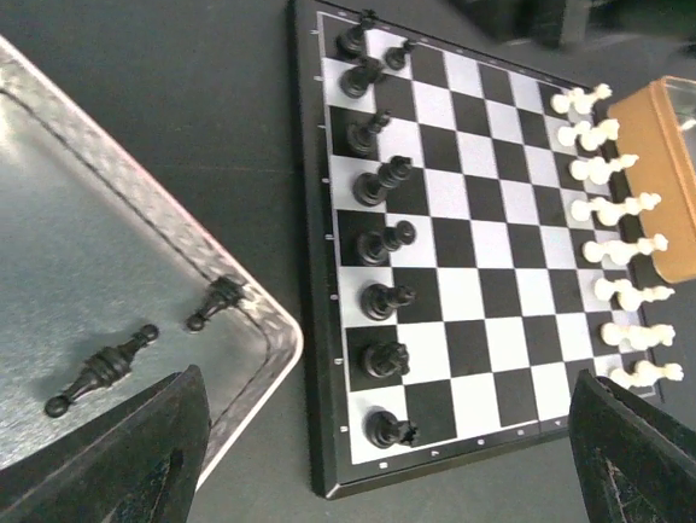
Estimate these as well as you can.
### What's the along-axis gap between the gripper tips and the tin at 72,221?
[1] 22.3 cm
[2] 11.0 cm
[2] 11.0 cm

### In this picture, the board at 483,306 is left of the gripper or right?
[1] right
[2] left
[1] right

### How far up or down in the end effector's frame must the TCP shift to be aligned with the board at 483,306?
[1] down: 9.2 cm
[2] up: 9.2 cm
[1] down: 9.2 cm

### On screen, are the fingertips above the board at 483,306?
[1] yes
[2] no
[2] no

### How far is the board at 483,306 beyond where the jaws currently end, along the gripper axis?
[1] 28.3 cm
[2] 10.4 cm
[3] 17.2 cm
[3] 17.2 cm

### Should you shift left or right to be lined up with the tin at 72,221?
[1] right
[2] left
[2] left

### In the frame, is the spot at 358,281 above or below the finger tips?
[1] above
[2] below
[1] above

